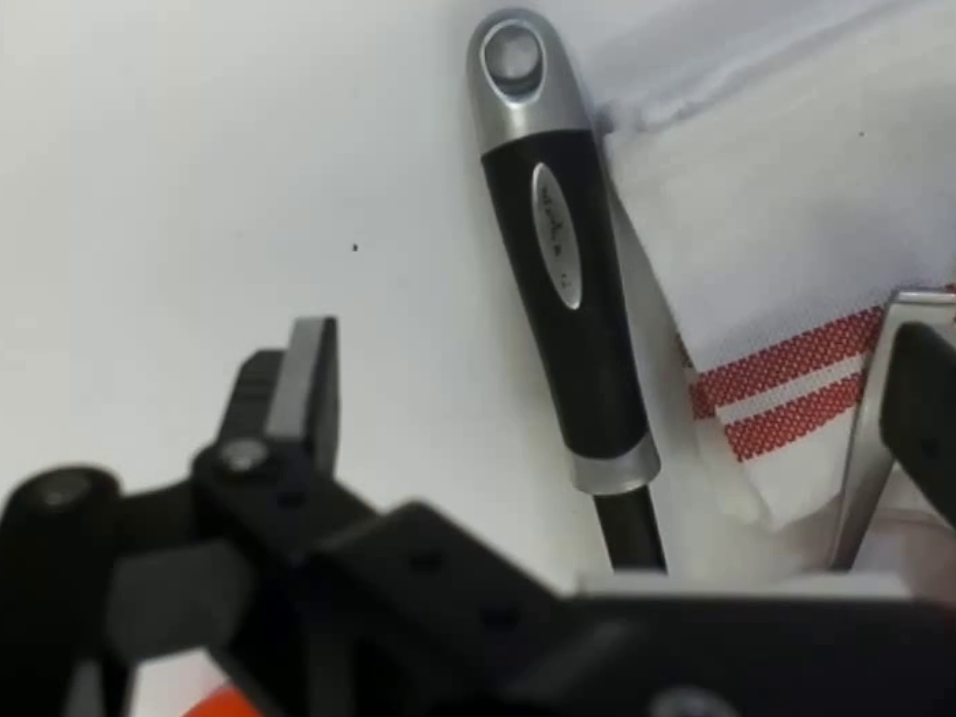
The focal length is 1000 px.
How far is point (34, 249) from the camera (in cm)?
29.9
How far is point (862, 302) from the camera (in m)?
0.244
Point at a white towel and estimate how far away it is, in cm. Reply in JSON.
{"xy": [822, 160], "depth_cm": 24.4}
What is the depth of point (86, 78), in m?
0.282
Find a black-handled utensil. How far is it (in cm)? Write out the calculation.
Pixel: (537, 133)
Endpoints: (523, 303), (618, 279)
Size in pixels = sqrt((618 - 523)**2 + (303 - 279)**2) = 98 px
Real size ~ 2.5 cm
Distance = focal length * real size / size in pixels = 1000 * 2.5 / 98 = 25.5 cm
